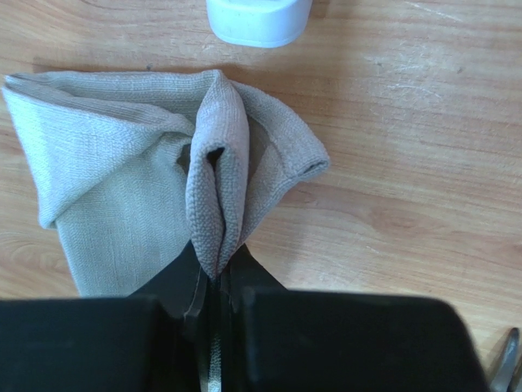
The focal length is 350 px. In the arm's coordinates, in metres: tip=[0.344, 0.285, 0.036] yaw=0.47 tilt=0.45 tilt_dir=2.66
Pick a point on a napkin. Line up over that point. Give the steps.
Napkin: at (117, 180)
Where the gripper would land: (225, 210)
Offset right in the picture ~ -0.050 m
Offset up in the picture ~ 0.015 m
Picture right, in the arm's axes = (cos(yaw), sin(yaw)) = (cos(0.47), sin(0.47)) = (0.892, 0.453)
Picture up, in the arm's axes = (-sin(yaw), cos(yaw)) = (-0.453, 0.892)
Move = offset right * picture right + offset up * picture up = -0.050 * (0.892, 0.453) + 0.015 * (-0.453, 0.892) = (-0.051, -0.009) m
Goal = tip + move = (0.344, 0.285) + (-0.051, -0.009) = (0.293, 0.276) m
Distance to move = sqrt((-0.051)**2 + (-0.009)**2) = 0.052 m
Already lined up (within 0.02 m)? 0.052 >= 0.02, so no
